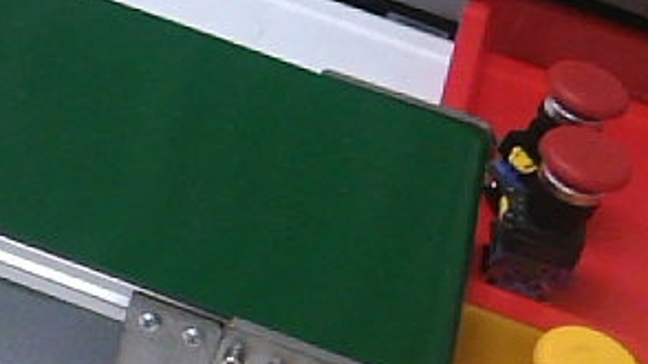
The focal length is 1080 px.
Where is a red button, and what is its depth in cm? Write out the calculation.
Location: (587, 91)
Opposite edges: (547, 71), (624, 109)
Apparent size = √((624 - 547)² + (109 - 71)²) = 86 px
True size ≈ 3.6 cm
Distance from the camera = focal length × true size / apparent size = 1080 × 3.6 / 86 = 45.2 cm
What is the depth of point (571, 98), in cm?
47.5
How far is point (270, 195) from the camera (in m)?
0.405
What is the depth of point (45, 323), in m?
0.432
